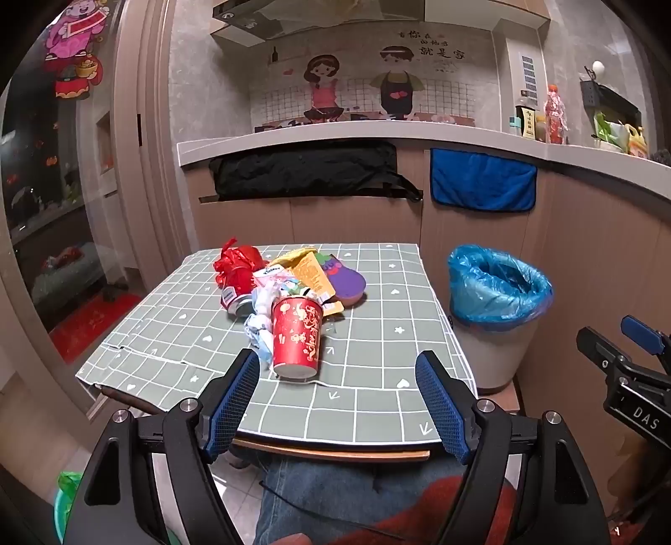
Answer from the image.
How far is the spot at pixel (347, 204) from me, looking through this camera? 32 inches, roughly.
How far is the spot at pixel (231, 189) from me, looking through this camera? 34 inches, roughly.
How far is the spot at pixel (273, 267) from me, looking through this camera? 17 inches, roughly.
How far is the spot at pixel (142, 396) from me, looking through this camera? 10 inches, roughly.
How far is the spot at pixel (149, 261) from me, looking through this camera? 33 inches, roughly.
How far is the spot at pixel (445, 245) from me, looking through this camera? 30 inches, roughly.
Estimate the distance between the camera and the spot at pixel (271, 202). Approximately 34 inches.
What is the direct line distance between the spot at pixel (273, 267) and the spot at pixel (445, 245)? roughly 23 inches
